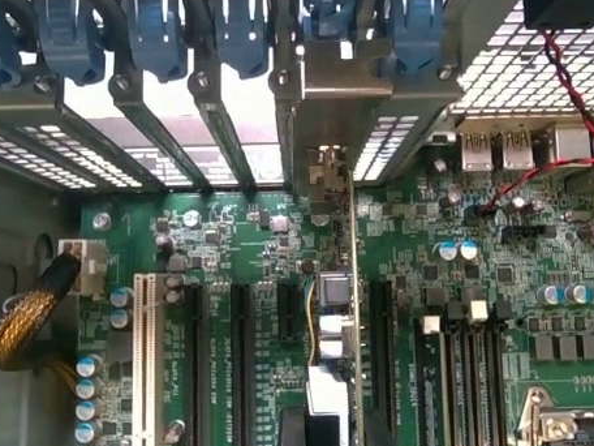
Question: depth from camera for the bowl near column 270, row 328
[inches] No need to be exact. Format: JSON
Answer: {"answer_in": null}

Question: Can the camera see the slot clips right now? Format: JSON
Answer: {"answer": true}

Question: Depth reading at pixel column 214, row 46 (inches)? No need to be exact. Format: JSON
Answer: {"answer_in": 5}

